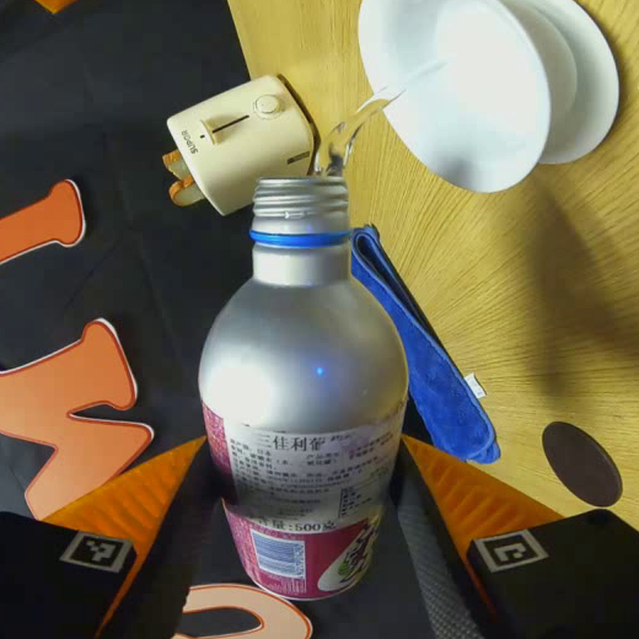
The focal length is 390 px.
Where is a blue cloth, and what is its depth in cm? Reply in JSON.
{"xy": [455, 418], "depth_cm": 40.8}
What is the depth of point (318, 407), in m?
0.089
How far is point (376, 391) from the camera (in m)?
0.094
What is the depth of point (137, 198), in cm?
53.4
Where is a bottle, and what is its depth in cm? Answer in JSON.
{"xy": [302, 381], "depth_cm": 9.0}
